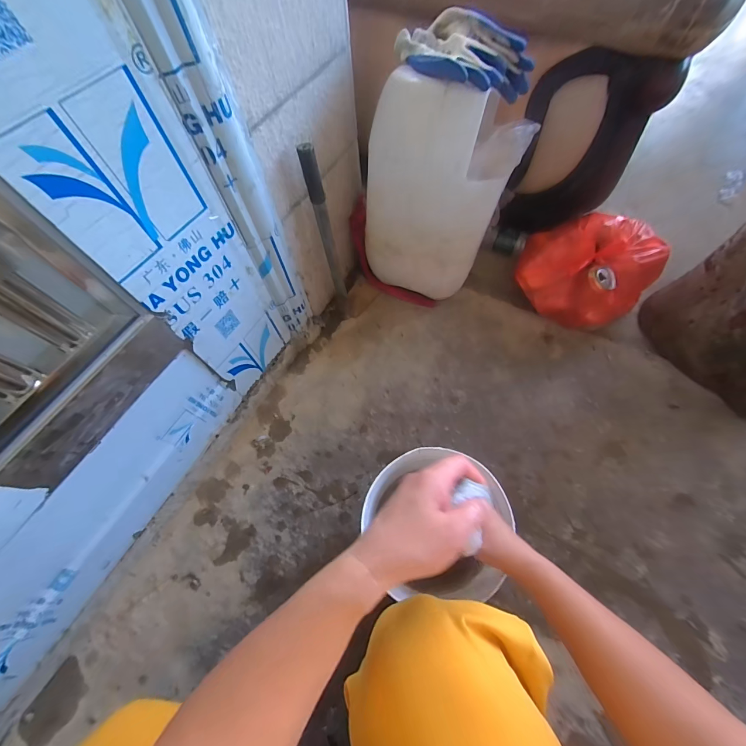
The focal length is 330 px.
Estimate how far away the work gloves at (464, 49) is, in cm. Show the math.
Edges: (402, 30), (532, 70)
Physical size: about 22.3 cm
Size in the image = sqrt((532 - 402)^2 + (70 - 30)^2) = 136 px
Distance from the camera = focal length * physical size / size in the image = 330 * 22.3 / 136 = 54.1 cm
